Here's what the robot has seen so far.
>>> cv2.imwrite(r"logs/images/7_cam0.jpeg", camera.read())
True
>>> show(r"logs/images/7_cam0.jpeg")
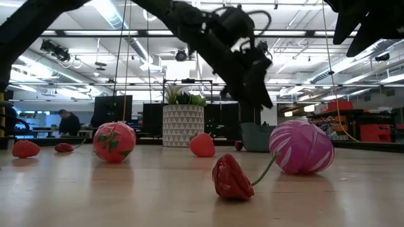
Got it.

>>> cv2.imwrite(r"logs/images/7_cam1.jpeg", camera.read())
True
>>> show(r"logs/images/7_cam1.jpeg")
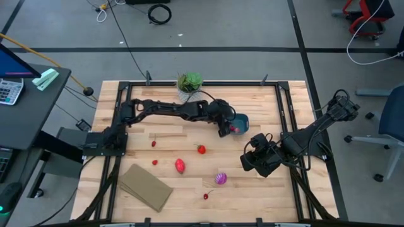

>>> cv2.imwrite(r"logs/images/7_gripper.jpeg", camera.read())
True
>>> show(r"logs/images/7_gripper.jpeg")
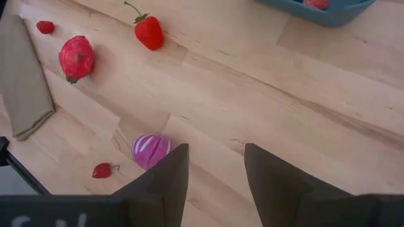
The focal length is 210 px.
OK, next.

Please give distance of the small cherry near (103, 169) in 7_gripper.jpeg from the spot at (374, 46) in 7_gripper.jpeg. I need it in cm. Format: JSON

{"estimate_cm": 37.7}

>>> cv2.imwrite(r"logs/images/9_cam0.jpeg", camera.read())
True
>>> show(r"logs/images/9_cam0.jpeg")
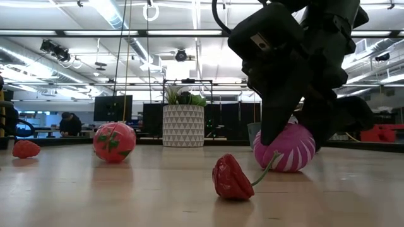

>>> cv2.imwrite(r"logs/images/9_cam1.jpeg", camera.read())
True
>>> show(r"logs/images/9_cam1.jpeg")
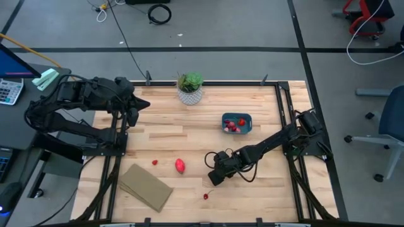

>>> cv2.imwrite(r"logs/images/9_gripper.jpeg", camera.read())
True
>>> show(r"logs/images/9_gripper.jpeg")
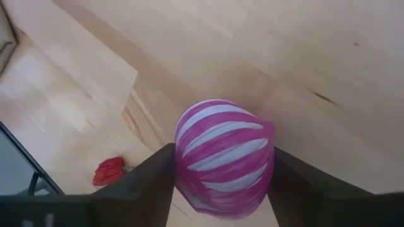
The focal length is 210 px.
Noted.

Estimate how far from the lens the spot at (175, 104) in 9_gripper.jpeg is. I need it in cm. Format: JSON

{"estimate_cm": 13.1}

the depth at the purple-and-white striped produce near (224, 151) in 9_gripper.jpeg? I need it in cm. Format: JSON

{"estimate_cm": 8.0}

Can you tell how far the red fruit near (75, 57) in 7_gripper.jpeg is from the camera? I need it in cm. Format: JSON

{"estimate_cm": 31.0}

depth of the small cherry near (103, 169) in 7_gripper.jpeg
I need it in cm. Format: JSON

{"estimate_cm": 31.2}

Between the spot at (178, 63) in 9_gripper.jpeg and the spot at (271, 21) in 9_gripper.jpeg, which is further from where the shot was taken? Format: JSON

{"estimate": "spot at (178, 63) in 9_gripper.jpeg"}

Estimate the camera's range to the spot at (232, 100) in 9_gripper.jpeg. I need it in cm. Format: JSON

{"estimate_cm": 11.3}

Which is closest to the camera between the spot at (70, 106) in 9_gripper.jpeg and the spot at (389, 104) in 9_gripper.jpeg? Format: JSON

{"estimate": "spot at (389, 104) in 9_gripper.jpeg"}

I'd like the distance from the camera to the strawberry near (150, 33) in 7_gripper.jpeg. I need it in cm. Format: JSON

{"estimate_cm": 27.8}

